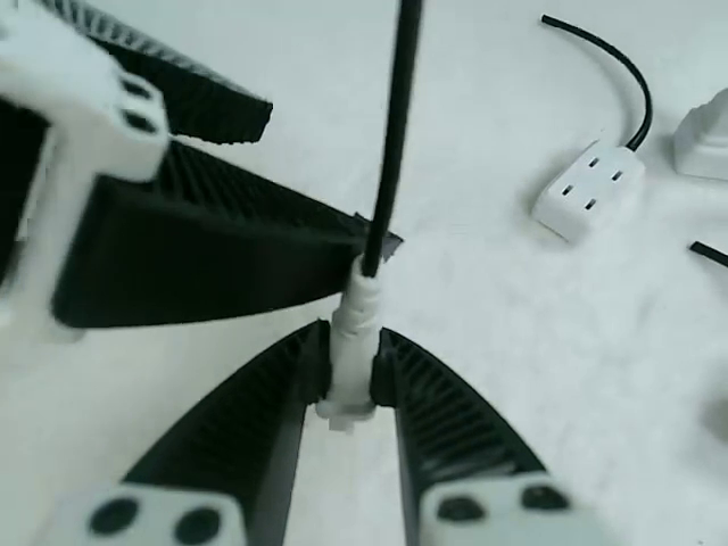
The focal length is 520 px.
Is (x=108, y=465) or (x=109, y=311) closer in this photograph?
(x=109, y=311)

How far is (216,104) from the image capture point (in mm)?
111

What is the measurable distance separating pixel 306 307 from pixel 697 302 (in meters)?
0.175

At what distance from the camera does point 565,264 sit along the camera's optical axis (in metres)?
0.241

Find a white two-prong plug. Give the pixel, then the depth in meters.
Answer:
[350, 370], 0.124 meters

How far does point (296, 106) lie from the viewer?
0.313 meters

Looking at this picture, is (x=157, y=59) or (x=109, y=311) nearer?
(x=109, y=311)

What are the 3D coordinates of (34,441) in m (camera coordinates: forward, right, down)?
(0.226, -0.141, 0.077)

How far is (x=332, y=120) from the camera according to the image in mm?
304

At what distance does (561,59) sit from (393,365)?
0.263 metres

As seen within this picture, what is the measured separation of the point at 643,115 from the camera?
281mm

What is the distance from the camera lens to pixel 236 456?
0.087 meters

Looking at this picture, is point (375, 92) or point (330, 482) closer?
point (330, 482)

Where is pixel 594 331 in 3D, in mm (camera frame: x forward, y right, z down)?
(226, 103, 29)

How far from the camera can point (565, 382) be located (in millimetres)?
217

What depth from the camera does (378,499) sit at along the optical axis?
20.2 centimetres

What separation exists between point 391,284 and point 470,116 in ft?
0.376

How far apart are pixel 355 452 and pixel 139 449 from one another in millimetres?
92
